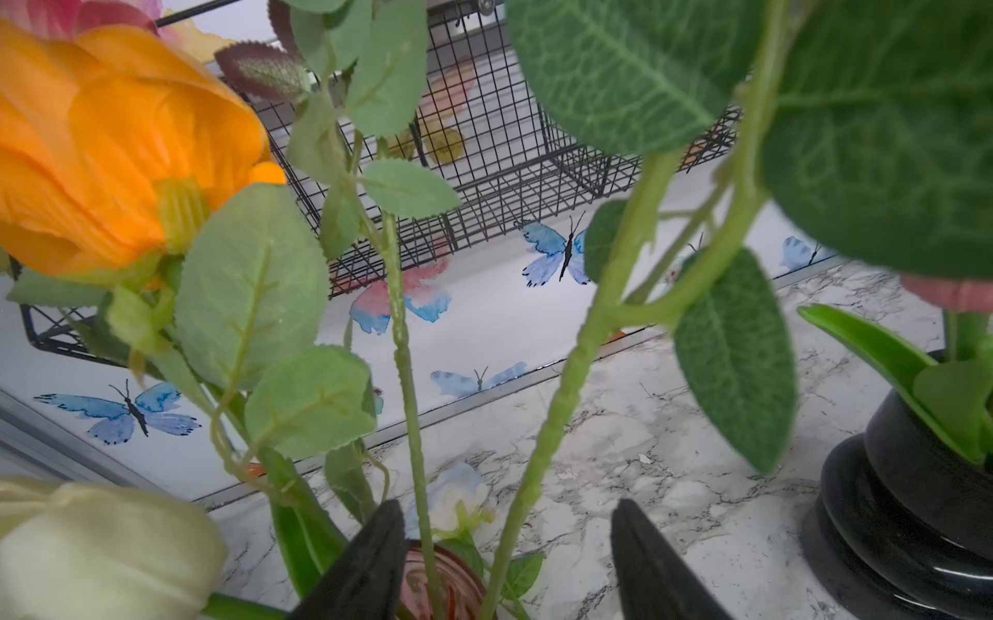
Q: Someone behind the camera has a finger on the orange fabric rose @ x=119, y=117. Should I tell them to slide it right or left to reach the black vase?
A: right
Q: Which would be the incorrect pick if the instruction was 'take the one on the left in this view', the black vase or the orange fabric rose @ x=119, y=117?
A: the black vase
Q: If the arm drove the camera straight at either of the white rose @ x=105, y=552 or the black vase at the same speed, which would leave less time to stop before impact?
A: the white rose
Q: In normalised coordinates running from -1 at the left edge to +1 at the right edge, is the white rose @ x=105, y=552's horizontal coordinate positive or negative?
A: negative
Q: If fog creeps into the image from the top edge, which of the orange fabric rose @ x=119, y=117 or the black vase is swallowed first?
A: the orange fabric rose
Q: Judging sizes from this photo as if everything were the same distance away, would you underestimate or overestimate the size of the white rose @ x=105, y=552 relative to the black vase?
A: overestimate
